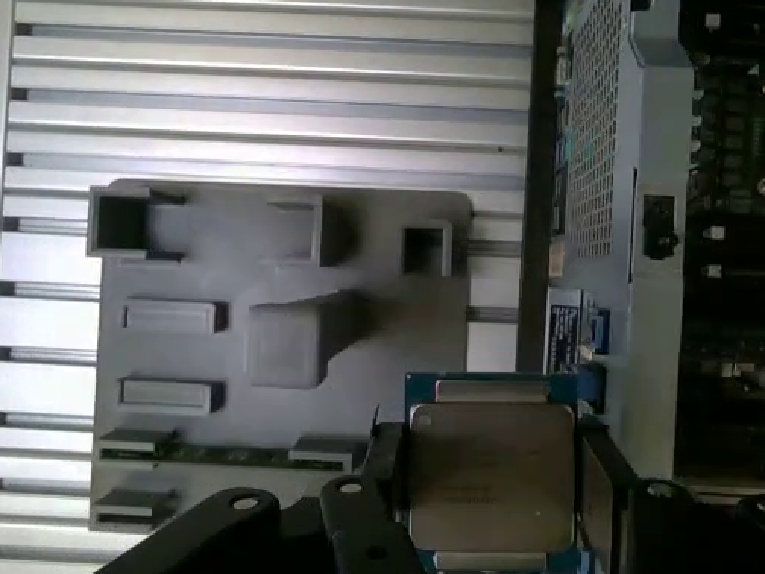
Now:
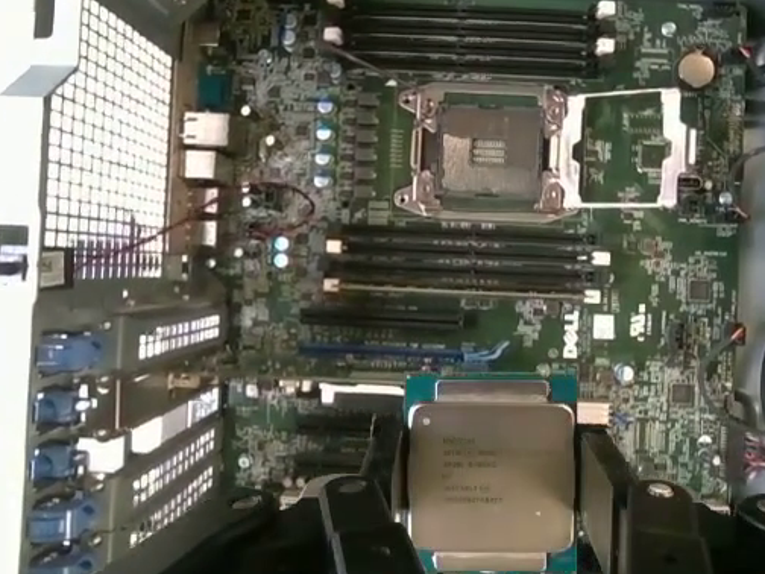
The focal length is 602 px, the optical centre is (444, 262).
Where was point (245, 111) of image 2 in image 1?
hidden
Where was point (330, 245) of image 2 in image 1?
[714, 231]
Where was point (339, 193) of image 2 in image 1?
[701, 181]
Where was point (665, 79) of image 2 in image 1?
out of view
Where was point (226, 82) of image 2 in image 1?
hidden
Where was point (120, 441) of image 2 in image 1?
hidden
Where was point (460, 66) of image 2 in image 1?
out of view
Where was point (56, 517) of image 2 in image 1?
hidden
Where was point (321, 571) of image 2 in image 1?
on the gripper
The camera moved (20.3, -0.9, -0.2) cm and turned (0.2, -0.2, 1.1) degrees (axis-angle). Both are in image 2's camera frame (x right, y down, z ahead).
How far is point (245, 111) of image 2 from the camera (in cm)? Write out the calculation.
Match in image 1: hidden, so can't triangulate
Depth by eye: about 32.6 cm
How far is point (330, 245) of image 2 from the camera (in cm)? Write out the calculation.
Match in image 1: (714, 231)
Lens distortion: small
Corrected for the turn = (714, 231) rotated by (-0.2, 0.2, -1.1) degrees = (716, 228)
Disparity in x = 716 - 330 = 386 px
Pixels from centre = 716 - 444 = 272 px
Depth = (focal length * move right - pixels from centre * move ahead) / disparity = (602 * 20.3 - 272 * (-0.2)) / 386 = (12220.6 - (-54.4)) / 386 = 12275 / 386 = 31.8 cm
